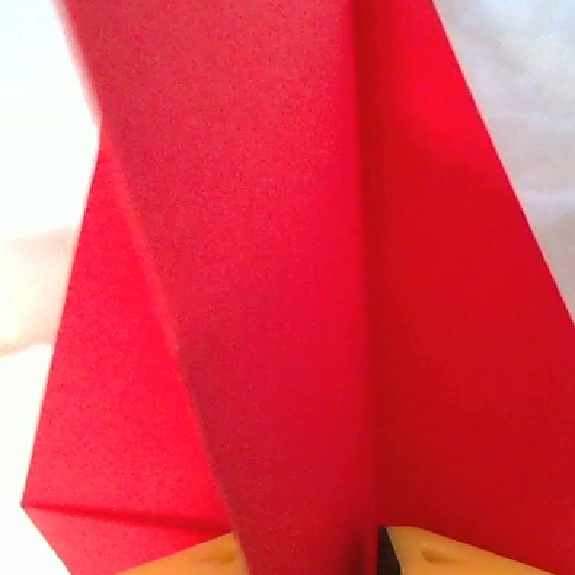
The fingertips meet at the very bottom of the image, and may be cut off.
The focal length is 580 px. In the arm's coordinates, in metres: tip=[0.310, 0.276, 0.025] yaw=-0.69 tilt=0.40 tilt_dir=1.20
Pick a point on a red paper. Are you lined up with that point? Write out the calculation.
Red paper: at (387, 411)
Going straight down, the gripper lands at: (331, 553)
Gap right in the picture ≈ 0.008 m
Gap up in the picture ≈ 0.021 m
Picture right, in the arm's axes = (cos(yaw), sin(yaw)) = (cos(-0.69), sin(-0.69)) = (0.771, -0.637)
Picture up, in the arm's axes = (-sin(yaw), cos(yaw)) = (0.637, 0.771)
Move = gap right · picture right + gap up · picture up = 0.008 · (0.771, -0.637) + 0.021 · (0.637, 0.771) = (0.020, 0.011) m
Goal = tip + move = (0.310, 0.276) + (0.020, 0.011) = (0.330, 0.287) m
Distance to move = √(0.020² + 0.011²) = 0.023 m
Lined up (within 0.02 m)? 0.023 ≥ 0.02, so no
